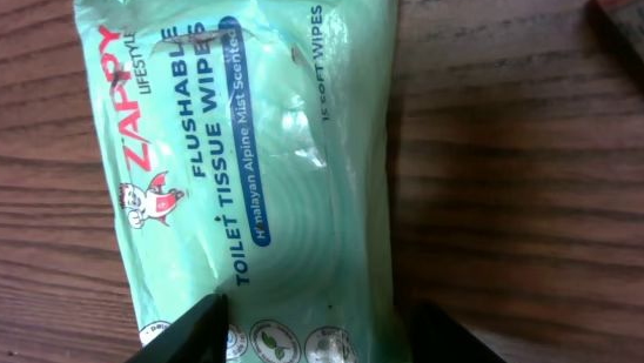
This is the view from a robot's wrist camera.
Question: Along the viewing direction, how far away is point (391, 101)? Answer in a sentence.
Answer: As far as I can tell, point (391, 101) is 95mm from the camera.

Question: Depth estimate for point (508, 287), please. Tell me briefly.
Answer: The depth of point (508, 287) is 96mm.

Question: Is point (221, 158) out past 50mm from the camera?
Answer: yes

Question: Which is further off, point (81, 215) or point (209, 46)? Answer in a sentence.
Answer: Out of point (81, 215) and point (209, 46), the one further from the camera is point (81, 215).

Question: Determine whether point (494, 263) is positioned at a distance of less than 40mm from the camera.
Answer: no

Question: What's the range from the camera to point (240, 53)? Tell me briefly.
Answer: The range from the camera to point (240, 53) is 77mm.

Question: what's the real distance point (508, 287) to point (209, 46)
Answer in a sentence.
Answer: In the real scene, point (508, 287) and point (209, 46) are separated by 90mm, point to point.

